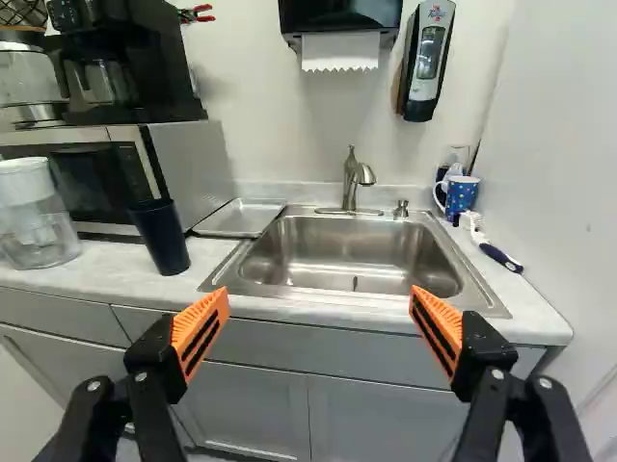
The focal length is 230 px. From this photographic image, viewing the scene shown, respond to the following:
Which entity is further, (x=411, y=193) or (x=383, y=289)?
(x=411, y=193)

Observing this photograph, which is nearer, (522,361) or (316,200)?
(522,361)

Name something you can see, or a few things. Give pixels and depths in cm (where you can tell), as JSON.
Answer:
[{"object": "dark blue cup", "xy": [161, 239], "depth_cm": 49.8}, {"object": "microwave", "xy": [189, 169], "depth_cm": 67.7}, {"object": "faucet", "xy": [351, 185], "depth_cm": 78.4}, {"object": "tray", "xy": [241, 217], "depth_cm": 83.8}, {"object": "counter", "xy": [96, 276], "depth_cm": 54.3}, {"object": "water pitcher", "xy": [37, 225]}]

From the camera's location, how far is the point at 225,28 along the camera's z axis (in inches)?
28.77

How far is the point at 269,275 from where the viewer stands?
0.769m

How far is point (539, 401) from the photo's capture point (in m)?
0.092

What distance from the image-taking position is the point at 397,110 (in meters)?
0.778

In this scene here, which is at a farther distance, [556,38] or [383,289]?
[383,289]

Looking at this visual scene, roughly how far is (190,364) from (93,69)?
0.853 metres

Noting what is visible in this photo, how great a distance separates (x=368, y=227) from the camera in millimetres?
836

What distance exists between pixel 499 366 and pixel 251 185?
97.8 centimetres

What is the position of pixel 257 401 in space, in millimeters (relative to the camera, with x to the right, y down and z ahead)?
(-161, 414, 594)

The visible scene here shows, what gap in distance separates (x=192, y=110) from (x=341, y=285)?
75.4 centimetres

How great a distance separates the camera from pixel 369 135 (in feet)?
2.750

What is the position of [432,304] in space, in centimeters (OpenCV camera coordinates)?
(7.4, 4.0, 15.0)

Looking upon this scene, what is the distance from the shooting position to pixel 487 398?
0.310ft

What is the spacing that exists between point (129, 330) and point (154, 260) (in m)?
0.184

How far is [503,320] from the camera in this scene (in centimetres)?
41.6
